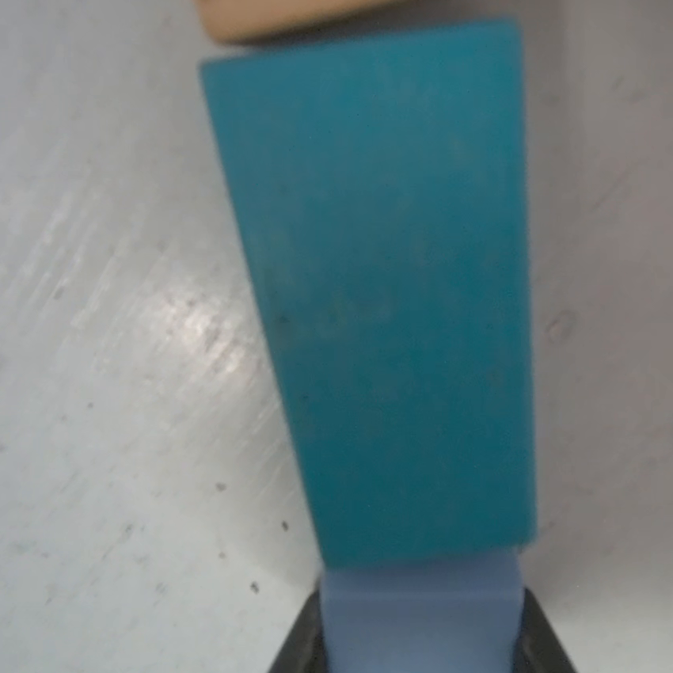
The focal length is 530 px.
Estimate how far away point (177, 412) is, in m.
0.079
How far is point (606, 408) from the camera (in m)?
0.080
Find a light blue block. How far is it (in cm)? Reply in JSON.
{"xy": [450, 659], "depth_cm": 7.4}
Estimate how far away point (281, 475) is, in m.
0.084
